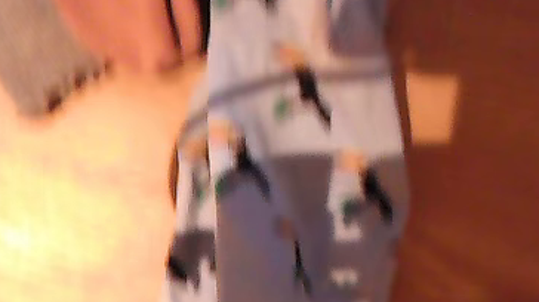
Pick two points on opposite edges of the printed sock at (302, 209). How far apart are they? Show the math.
Real size ≈ 8.5 cm
Edges: (175, 201), (407, 216)
Size in the image = √((407 − 175)² + (216 − 201)²) = 232 px
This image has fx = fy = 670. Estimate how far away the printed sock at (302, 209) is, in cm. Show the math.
Depth = focal length × real size / size in the image = 670 × 8.5 / 232 = 24.5 cm
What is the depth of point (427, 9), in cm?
25.2
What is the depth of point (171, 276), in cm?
25.9
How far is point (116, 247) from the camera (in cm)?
26.8
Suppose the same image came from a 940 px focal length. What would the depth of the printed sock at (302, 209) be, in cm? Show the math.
Depth = focal length × real size / size in the image = 940 × 8.5 / 232 = 34.4 cm
